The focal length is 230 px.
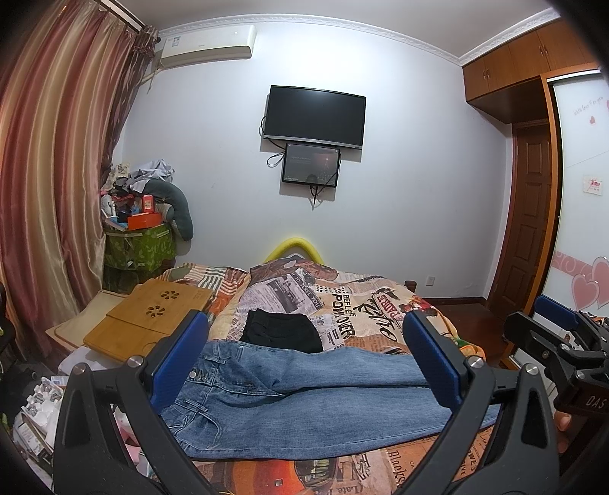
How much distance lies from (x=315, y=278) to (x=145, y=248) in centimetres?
115.0

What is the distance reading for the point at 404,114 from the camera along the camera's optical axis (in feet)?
5.109

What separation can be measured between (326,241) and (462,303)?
1.644 metres

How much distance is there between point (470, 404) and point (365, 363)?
1.545 feet

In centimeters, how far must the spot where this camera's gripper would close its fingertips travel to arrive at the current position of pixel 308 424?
29.6

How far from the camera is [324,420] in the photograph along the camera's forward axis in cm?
29.5

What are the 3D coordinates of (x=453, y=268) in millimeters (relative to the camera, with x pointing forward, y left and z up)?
(1927, -1440, -223)

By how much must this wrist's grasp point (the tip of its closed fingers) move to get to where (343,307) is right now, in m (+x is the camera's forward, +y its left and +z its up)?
(0.717, -0.143, -0.197)

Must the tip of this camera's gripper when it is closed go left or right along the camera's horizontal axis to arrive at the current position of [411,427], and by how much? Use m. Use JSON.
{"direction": "right", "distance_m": 0.171}

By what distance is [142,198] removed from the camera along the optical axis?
1293 millimetres

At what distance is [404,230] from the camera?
5.928 ft

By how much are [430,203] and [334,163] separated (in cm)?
90.1

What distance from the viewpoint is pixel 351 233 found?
1.799 meters

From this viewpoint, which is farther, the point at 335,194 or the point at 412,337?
the point at 335,194

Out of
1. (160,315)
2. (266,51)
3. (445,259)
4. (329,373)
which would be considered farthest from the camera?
(445,259)

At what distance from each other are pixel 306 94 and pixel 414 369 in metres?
1.745

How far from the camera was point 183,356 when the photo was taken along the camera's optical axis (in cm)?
8.3

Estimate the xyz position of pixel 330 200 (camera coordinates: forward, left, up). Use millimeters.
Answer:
(1726, -186, 340)

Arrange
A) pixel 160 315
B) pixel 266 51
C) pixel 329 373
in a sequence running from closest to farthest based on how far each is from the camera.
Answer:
1. pixel 329 373
2. pixel 160 315
3. pixel 266 51

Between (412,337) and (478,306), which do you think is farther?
(478,306)

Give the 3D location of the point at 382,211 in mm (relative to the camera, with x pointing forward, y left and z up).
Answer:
(1761, -607, 264)

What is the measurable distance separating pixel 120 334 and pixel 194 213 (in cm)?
133.6

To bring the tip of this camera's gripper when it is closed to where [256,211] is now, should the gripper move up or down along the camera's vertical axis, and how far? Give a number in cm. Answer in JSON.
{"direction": "up", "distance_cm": 29.3}

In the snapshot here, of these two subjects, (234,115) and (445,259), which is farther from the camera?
(445,259)

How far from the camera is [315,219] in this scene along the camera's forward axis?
176.1 cm

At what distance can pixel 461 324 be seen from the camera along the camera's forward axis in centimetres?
163.7

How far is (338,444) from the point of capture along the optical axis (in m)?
0.241
